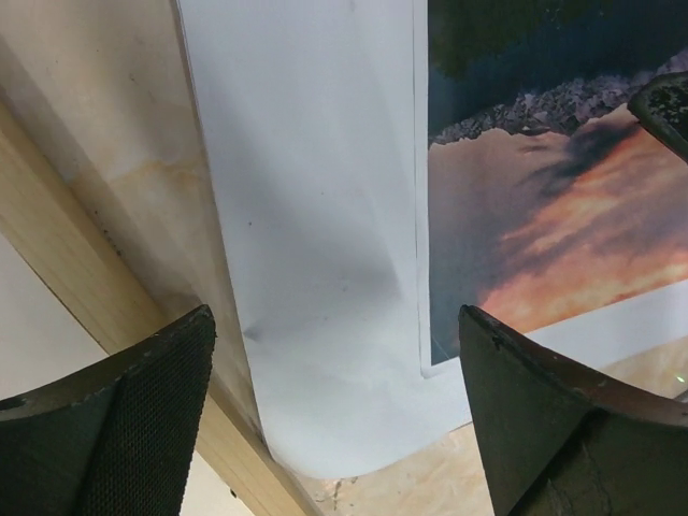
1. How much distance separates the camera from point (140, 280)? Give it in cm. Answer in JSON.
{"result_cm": 14.3}
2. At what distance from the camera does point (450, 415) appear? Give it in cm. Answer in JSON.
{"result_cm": 21.8}
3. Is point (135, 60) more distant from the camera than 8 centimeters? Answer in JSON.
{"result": true}
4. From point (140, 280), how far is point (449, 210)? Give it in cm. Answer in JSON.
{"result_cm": 11.0}
